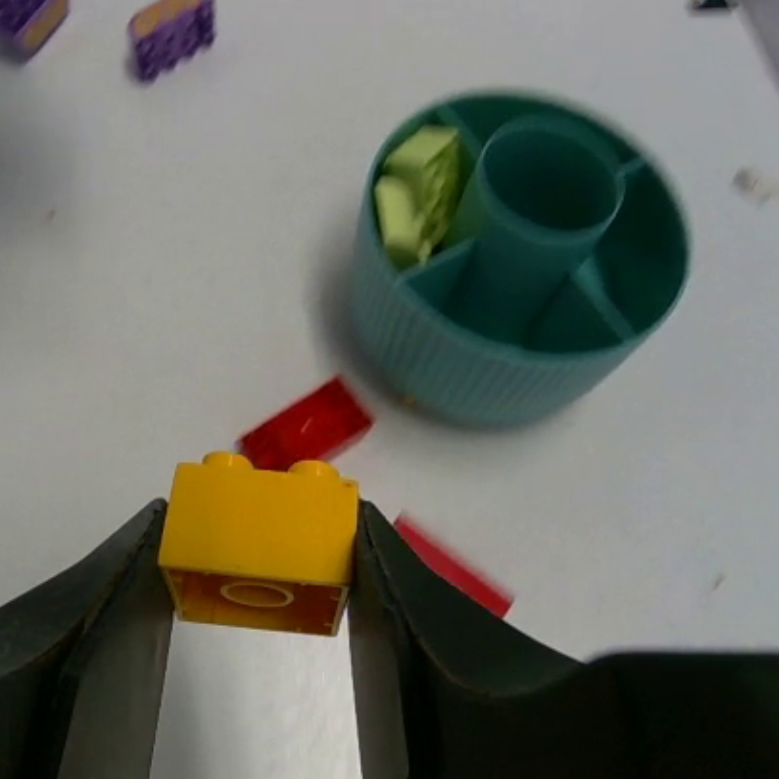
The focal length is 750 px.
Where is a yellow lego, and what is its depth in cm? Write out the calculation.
Location: (258, 543)
Endpoints: (163, 531), (352, 551)
Span in the image = √((352 − 163)² + (551 − 531)²) = 190 px
Real span ≈ 3.1 cm
Depth = focal length × real span / span in the image = 750 × 3.1 / 190 = 12.2 cm
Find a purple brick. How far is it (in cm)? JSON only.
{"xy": [175, 25], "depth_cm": 45.5}
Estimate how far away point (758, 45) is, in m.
0.526
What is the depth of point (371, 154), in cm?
46.2
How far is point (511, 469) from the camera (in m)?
0.391
